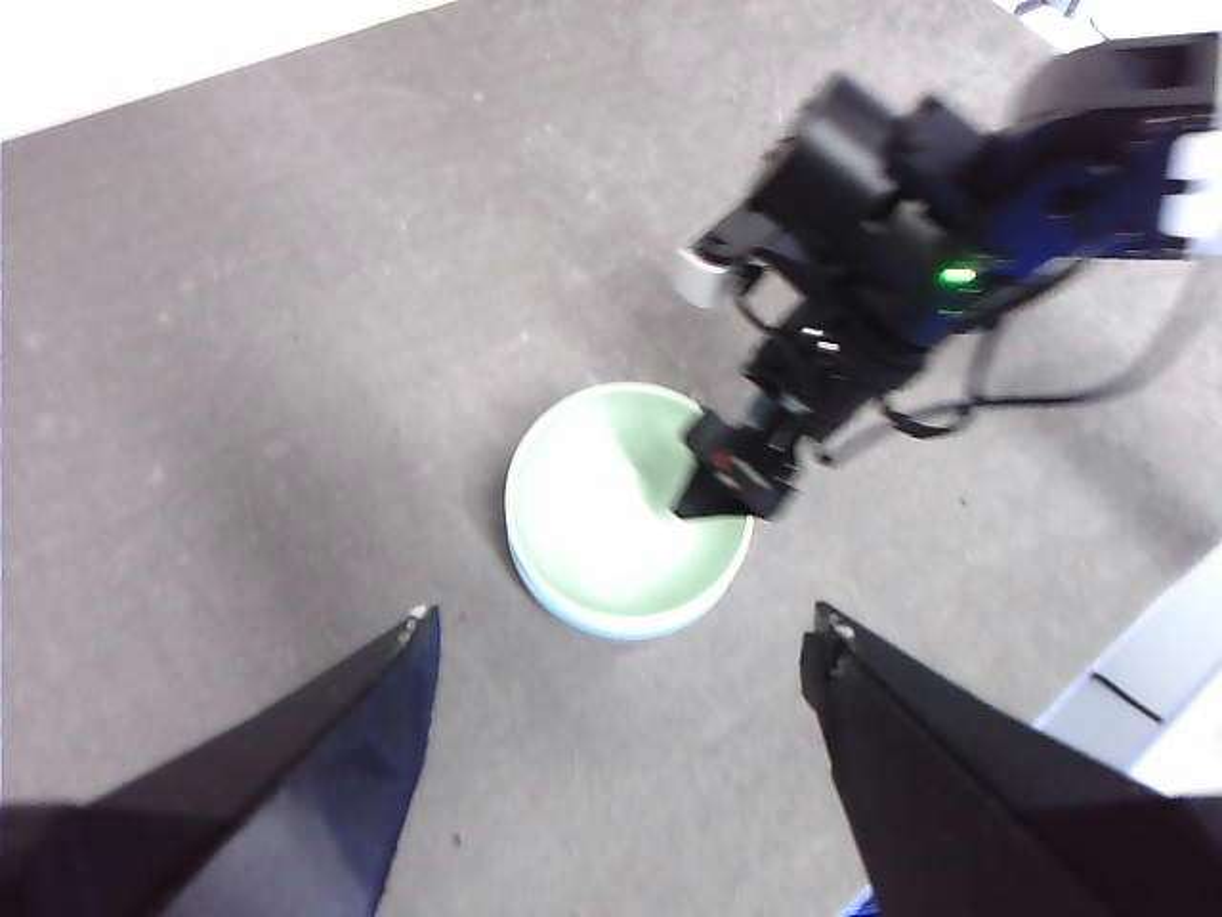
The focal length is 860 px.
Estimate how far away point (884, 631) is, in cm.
54.9
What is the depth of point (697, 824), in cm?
47.3
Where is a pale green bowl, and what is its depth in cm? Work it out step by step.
Pixel: (621, 568)
Edge pixels: (566, 397), (674, 630)
Span in pixels = √((674 − 566)² + (630 − 397)²) = 257 px
Actual span ≈ 15.3 cm
Depth = focal length × actual span ÷ span in pixels = 860 × 15.3 ÷ 257 = 51.2 cm
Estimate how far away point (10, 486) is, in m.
0.527
